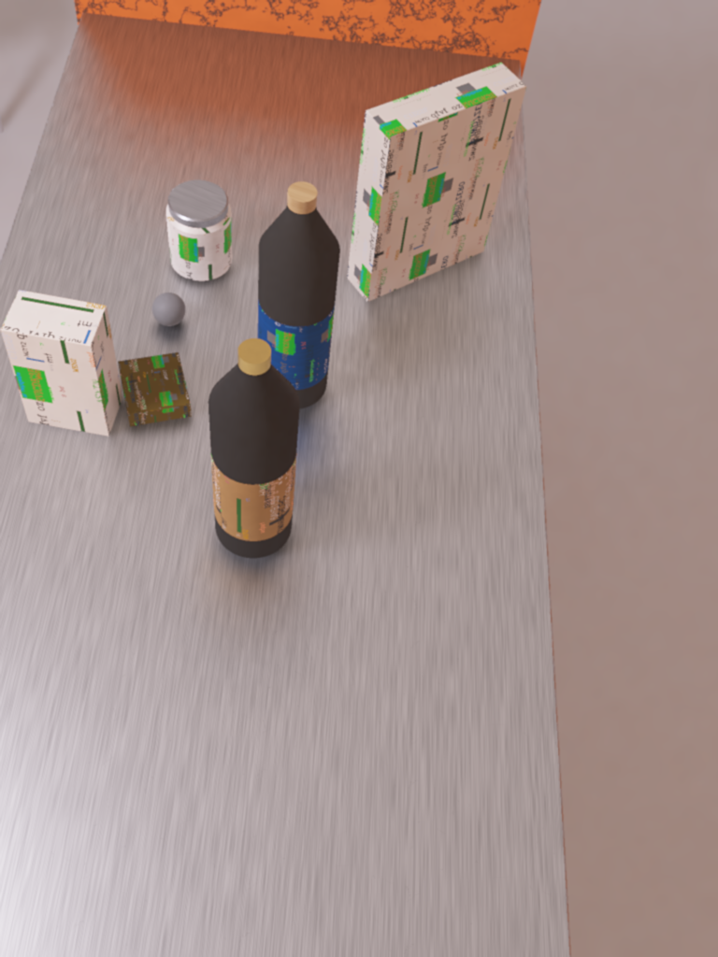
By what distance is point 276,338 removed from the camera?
1185mm

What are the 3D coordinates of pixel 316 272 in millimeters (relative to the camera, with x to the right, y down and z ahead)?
(-45, -218, 1096)

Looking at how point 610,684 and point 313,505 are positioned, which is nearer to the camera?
point 313,505

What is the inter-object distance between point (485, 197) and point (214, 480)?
567 mm

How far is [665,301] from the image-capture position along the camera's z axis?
2441 mm

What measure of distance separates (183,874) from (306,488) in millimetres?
450

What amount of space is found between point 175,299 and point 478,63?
73.5 centimetres

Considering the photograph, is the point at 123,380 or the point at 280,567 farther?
the point at 123,380

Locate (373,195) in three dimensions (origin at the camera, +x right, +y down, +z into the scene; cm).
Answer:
(1.8, -34.3, 125.8)

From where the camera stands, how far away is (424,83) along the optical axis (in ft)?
5.451

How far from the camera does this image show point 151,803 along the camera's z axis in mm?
1016

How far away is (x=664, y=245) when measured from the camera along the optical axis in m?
2.544

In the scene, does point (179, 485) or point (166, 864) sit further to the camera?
point (179, 485)

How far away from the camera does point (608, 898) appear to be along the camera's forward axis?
1.696 m

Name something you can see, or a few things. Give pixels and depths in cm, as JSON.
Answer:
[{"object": "ball", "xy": [168, 308], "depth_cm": 131.1}, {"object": "bottle", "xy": [253, 453], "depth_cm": 99.5}]

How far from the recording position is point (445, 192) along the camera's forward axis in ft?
4.295

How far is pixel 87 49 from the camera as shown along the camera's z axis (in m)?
1.634

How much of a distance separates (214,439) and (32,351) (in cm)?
26.4
